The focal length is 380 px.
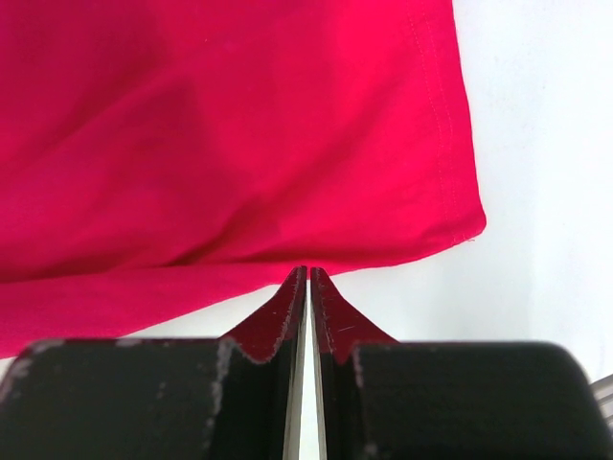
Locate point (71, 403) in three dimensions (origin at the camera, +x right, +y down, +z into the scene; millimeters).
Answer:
(-20, 14, 31)

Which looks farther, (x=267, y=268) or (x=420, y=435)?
(x=267, y=268)

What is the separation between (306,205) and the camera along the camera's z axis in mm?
189

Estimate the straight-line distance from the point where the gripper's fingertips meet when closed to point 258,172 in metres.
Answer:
0.06

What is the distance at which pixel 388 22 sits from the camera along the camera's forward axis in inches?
6.56

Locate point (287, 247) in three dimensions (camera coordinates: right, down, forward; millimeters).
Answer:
(-12, 8, 193)

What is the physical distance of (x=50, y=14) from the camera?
13.5 cm

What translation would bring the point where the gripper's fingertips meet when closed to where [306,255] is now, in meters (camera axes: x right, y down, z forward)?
(-0.001, -0.005, 0.048)

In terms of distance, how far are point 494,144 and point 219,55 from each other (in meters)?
0.15

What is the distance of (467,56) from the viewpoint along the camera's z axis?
0.18m

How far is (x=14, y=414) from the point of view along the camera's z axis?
31mm

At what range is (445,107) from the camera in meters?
0.19

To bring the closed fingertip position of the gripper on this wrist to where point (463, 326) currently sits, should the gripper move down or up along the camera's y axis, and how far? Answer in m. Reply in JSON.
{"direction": "down", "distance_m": 0.046}

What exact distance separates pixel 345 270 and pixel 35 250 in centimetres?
14.6

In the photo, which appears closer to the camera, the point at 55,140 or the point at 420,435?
the point at 420,435

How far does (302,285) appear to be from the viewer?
131mm

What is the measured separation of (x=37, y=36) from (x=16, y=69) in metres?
0.01

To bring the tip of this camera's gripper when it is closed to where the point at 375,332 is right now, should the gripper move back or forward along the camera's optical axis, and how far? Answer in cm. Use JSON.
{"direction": "back", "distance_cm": 6.4}

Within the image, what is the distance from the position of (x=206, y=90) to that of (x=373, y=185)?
0.09 meters

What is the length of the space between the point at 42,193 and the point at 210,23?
0.10 m

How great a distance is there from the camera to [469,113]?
194mm

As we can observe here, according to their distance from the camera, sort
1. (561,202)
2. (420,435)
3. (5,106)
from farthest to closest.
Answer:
(561,202) → (5,106) → (420,435)

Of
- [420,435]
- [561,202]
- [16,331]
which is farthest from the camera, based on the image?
[561,202]

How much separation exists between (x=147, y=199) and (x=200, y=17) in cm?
7.9

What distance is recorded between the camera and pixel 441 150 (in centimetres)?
19.7

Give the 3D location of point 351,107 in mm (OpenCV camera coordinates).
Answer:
(19, -59, 177)
